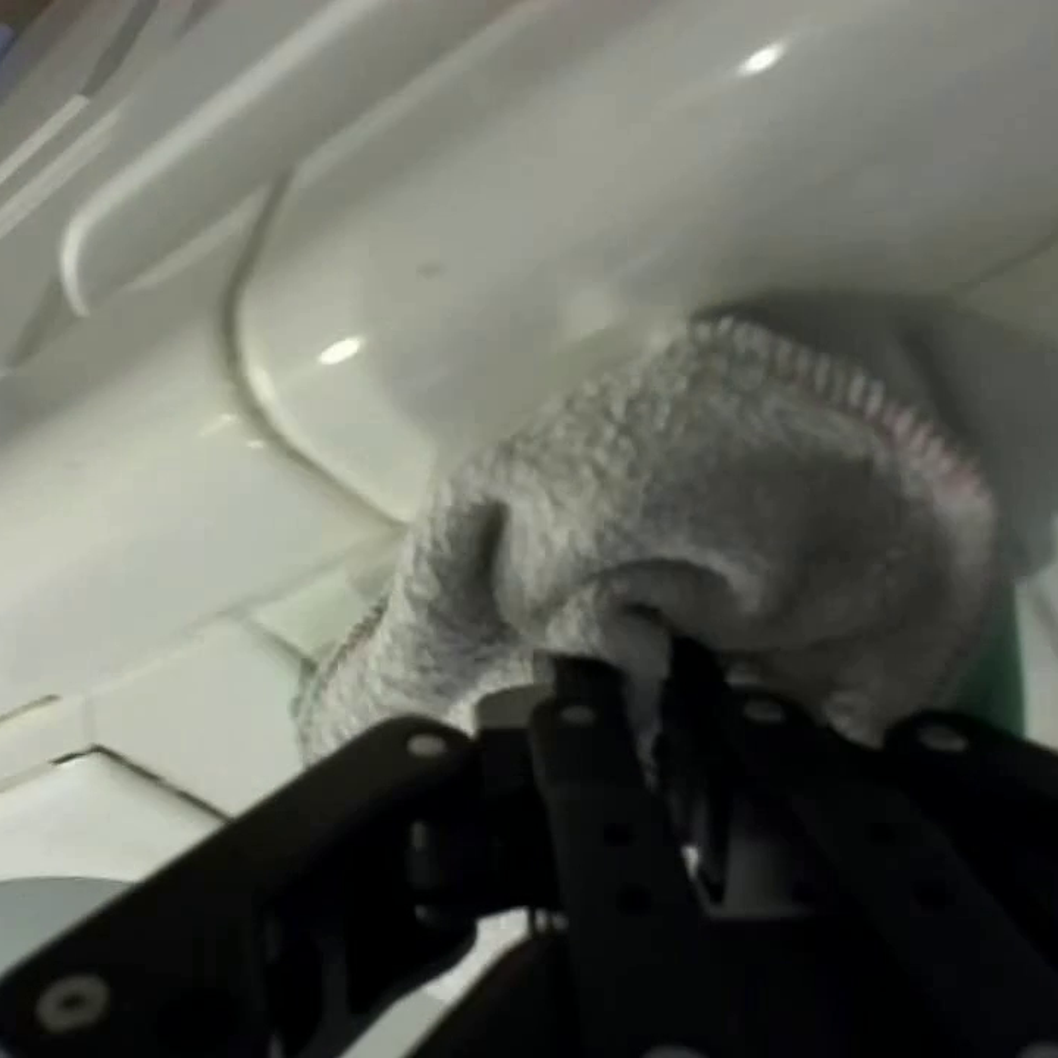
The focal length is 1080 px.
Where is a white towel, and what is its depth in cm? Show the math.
Location: (739, 500)
Edges: (400, 546), (998, 518)
Apparent size = √((998 − 400)² + (546 − 518)²) = 599 px
True size ≈ 8.0 cm
Distance = focal length × true size / apparent size = 1080 × 8.0 / 599 = 14.4 cm
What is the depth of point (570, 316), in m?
0.135
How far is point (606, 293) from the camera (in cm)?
13.2
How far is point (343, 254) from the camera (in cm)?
13.9
